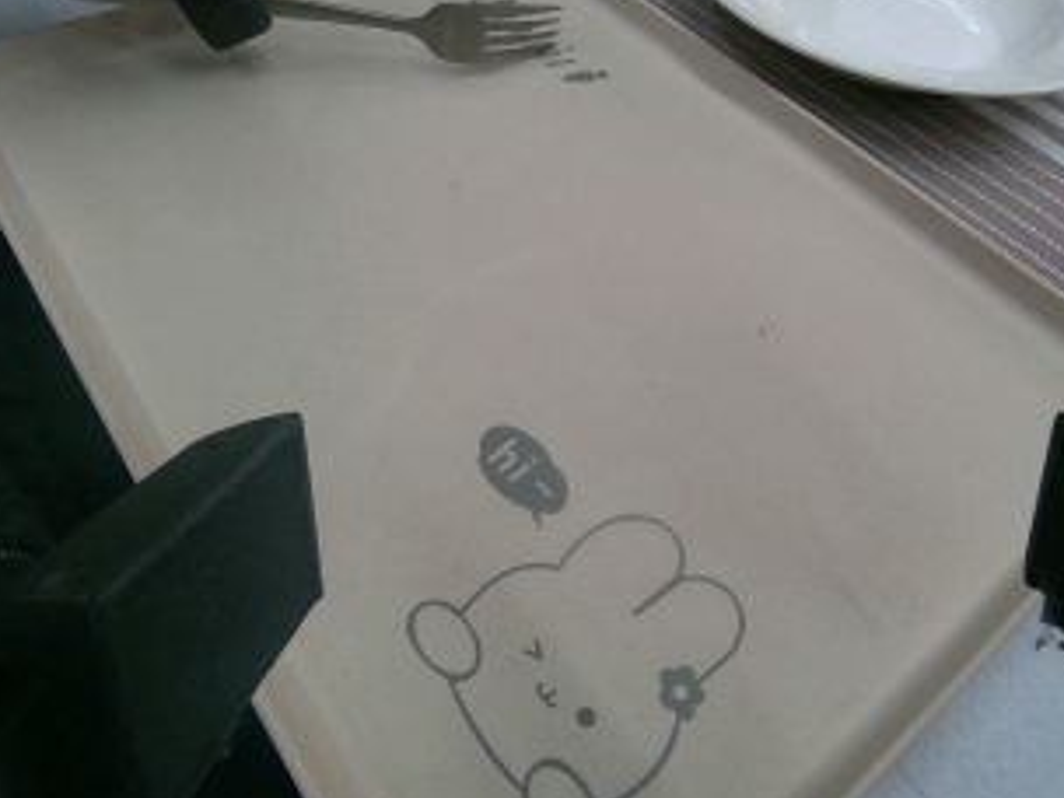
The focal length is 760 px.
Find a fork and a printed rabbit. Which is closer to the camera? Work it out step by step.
Fork: pixel (456, 22), depth ≈ 31.4 cm
Printed rabbit: pixel (568, 677), depth ≈ 18.5 cm
Comparison: 18.5 < 31.4
Closer: printed rabbit
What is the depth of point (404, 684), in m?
0.181
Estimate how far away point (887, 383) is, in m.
0.243
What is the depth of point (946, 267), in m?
0.274
